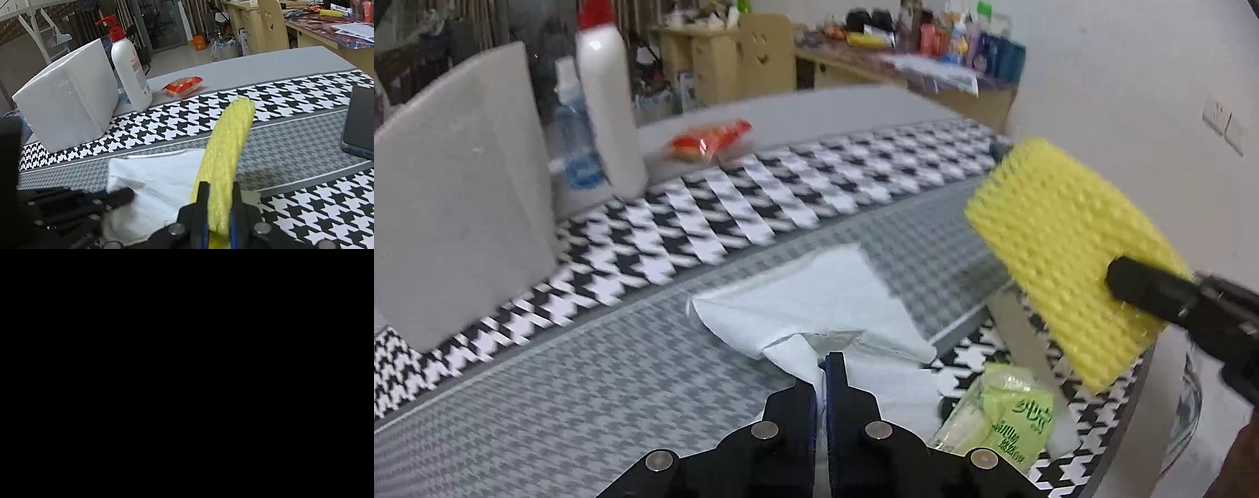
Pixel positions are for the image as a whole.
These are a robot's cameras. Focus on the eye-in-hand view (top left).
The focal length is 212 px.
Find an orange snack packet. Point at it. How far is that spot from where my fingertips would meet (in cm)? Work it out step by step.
Where the fingertips would meet: at (219, 191), depth ≈ 12.9 cm
Orange snack packet: at (183, 86), depth ≈ 39.4 cm
Forward = object depth - fingertip depth = 39.4 - 12.9 = 26.5 cm
Right of the fingertips ≈ -6.7 cm
Down from the fingertips ≈ -12.5 cm
Straight-line distance = √(forward² + right² + down²) = √(26.5² + (-6.7)² + (-12.5)²) = 30.1 cm
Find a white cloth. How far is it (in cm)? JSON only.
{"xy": [156, 178], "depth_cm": 22.2}
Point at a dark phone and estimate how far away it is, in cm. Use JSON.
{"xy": [369, 122], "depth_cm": 23.0}
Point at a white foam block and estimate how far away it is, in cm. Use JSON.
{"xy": [70, 98], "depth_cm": 29.7}
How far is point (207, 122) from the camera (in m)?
0.33
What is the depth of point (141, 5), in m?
3.17
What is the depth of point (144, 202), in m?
0.20
